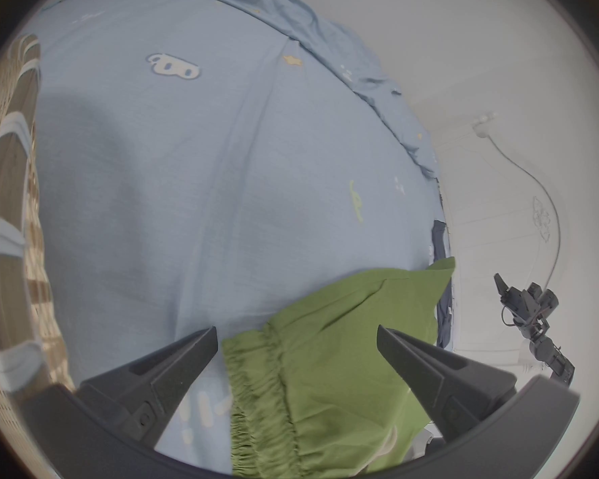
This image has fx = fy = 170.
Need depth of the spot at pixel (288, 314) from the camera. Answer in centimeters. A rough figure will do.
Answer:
Approx. 11 centimeters.
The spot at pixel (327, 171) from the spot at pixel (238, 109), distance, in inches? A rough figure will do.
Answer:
Approx. 4 inches.
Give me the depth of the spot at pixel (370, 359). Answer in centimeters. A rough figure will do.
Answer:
Approx. 14 centimeters.
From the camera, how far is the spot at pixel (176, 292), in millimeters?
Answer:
Approx. 74 millimeters.
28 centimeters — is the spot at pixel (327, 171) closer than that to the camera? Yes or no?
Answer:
Yes.
